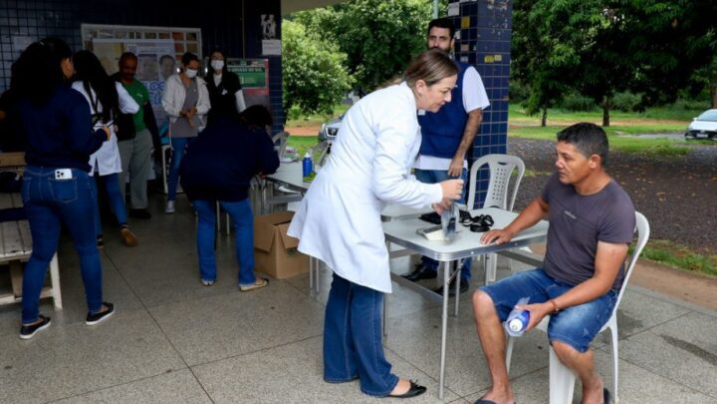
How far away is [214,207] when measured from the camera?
4129 millimetres

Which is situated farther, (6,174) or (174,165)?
(174,165)

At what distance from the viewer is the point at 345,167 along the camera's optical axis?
2457mm

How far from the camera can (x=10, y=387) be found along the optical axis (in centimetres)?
285

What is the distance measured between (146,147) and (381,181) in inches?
169

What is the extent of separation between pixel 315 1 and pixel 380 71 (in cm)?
1355

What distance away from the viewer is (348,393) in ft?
9.24

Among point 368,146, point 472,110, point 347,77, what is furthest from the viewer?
point 347,77

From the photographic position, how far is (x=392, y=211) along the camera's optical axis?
351cm

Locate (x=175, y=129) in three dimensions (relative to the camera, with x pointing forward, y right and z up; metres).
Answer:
(6.29, -1.87, 0.74)

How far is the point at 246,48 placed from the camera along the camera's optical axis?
27.1 ft

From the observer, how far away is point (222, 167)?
3.79m

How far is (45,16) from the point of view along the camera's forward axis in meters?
6.89

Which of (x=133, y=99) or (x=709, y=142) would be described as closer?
(x=133, y=99)

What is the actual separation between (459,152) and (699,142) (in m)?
16.2

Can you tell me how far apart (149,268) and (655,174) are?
9902mm

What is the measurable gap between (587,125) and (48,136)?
2555 millimetres

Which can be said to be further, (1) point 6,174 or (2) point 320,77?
(2) point 320,77

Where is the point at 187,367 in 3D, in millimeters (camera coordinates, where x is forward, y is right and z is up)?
(3055, -848, -821)

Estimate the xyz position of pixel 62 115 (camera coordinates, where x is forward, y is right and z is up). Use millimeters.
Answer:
(3074, -1481, 433)

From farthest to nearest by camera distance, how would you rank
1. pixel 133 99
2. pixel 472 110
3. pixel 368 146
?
pixel 133 99
pixel 472 110
pixel 368 146

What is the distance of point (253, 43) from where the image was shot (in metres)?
8.31

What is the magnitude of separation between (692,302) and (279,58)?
6153 mm
